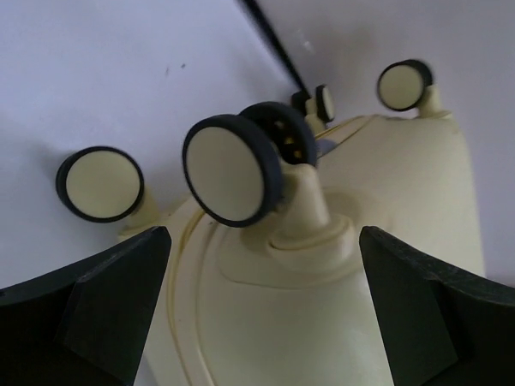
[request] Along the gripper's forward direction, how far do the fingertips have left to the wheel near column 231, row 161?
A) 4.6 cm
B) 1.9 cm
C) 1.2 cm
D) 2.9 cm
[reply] D) 2.9 cm
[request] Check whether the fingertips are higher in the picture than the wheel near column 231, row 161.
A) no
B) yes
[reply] A) no
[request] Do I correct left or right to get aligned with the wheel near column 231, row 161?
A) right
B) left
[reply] B) left
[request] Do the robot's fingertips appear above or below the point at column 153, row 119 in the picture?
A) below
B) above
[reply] A) below
